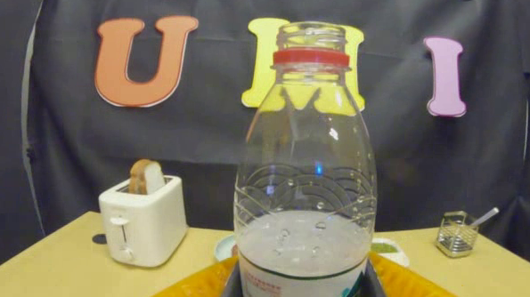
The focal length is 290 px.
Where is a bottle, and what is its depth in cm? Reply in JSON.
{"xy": [308, 175], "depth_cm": 10.1}
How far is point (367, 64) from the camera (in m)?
0.781
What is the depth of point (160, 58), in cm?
68.9
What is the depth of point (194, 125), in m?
0.716
